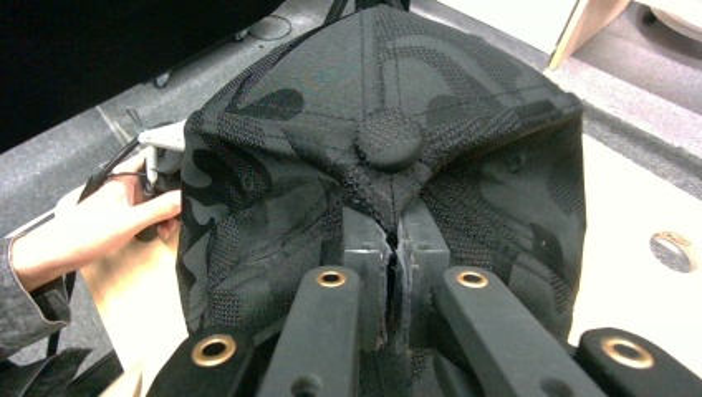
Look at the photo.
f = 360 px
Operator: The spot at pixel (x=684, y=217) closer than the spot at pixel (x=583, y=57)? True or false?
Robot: True.
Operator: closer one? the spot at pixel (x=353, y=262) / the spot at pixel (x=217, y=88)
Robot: The spot at pixel (x=353, y=262).
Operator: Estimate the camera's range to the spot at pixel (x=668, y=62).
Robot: About 1.42 m.
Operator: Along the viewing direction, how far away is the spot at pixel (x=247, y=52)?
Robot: About 1.66 m.
